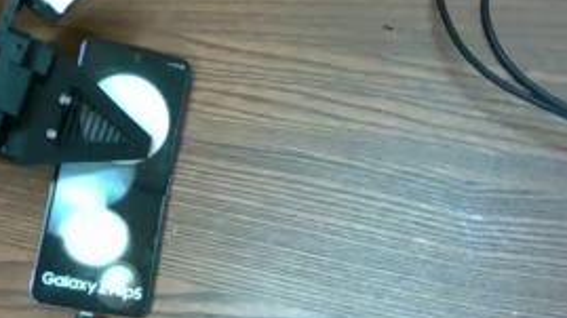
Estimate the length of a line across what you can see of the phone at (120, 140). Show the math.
Actual size: about 16.8 cm
Endpoints: (88, 309), (138, 47)
Size in the image = sqrt((138 - 88)^2 + (309 - 47)^2) = 267 px
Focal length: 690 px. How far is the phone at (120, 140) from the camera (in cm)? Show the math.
Depth = focal length * actual size / size in the image = 690 * 16.8 / 267 = 43.4 cm
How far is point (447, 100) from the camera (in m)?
0.411
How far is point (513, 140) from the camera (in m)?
0.394
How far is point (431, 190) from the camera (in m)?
0.395
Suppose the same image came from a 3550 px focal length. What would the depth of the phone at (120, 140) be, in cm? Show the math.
Depth = focal length * actual size / size in the image = 3550 * 16.8 / 267 = 223.4 cm
